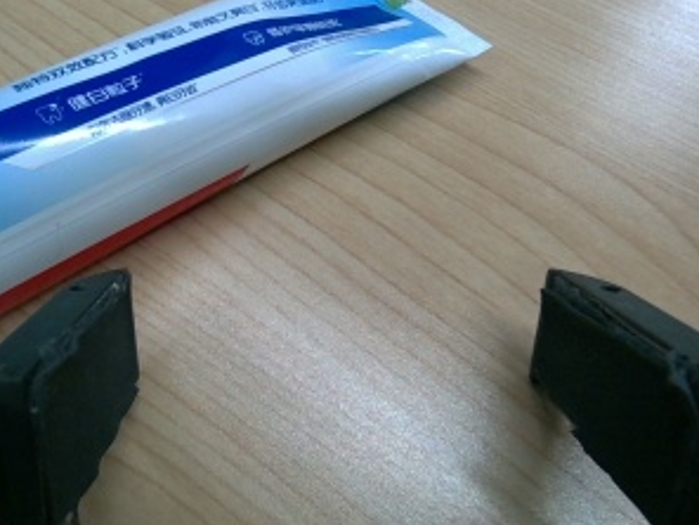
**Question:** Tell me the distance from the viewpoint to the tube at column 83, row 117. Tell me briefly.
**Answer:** It's 93 millimetres away.

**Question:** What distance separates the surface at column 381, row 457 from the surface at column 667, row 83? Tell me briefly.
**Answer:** That's roughly 132 millimetres.

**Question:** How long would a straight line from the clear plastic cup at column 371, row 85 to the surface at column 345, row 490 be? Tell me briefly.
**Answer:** This photo doesn't show any clear plastic cup.

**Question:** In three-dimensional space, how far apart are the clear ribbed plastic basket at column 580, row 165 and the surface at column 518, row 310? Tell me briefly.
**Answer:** I don't see any clear ribbed plastic basket in this image.

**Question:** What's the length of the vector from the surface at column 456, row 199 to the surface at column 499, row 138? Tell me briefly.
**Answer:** Straight line: 24 millimetres.

